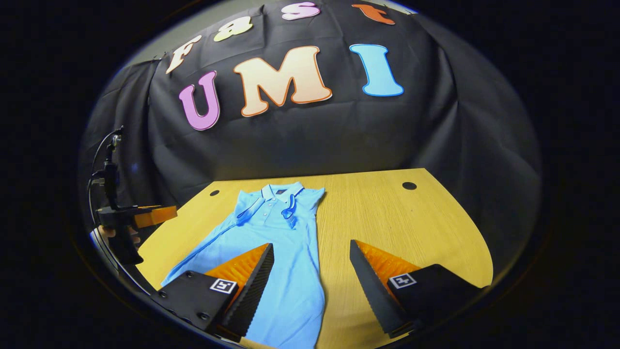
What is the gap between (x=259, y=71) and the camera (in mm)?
438

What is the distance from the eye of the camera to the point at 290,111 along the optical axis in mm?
528

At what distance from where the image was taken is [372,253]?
10.9cm

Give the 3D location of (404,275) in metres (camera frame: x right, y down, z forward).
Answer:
(0.060, 0.070, 0.065)

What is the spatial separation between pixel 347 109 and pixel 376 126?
0.134 meters

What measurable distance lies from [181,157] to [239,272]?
92.6cm

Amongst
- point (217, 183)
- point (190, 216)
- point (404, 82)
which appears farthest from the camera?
point (217, 183)

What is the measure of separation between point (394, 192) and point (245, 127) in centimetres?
63.7

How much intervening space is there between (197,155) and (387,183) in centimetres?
90.6

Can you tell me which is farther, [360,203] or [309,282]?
[360,203]

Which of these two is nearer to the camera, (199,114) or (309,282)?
(309,282)

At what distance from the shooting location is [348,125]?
53.8cm

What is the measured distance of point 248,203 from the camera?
0.541 meters

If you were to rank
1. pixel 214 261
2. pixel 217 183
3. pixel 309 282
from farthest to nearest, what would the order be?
pixel 217 183 > pixel 214 261 > pixel 309 282

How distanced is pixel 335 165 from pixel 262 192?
0.326 meters

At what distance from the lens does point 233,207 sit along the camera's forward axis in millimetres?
531

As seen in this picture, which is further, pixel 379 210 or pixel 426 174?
pixel 426 174

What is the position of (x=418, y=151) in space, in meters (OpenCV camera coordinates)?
(0.480, -0.133, 0.553)

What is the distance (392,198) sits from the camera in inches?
17.44

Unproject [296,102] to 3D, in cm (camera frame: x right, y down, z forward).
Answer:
(-5.2, -31.8, 50.7)

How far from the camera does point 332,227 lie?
1.272 ft

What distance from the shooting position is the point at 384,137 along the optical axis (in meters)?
0.543

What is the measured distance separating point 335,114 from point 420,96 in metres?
0.384
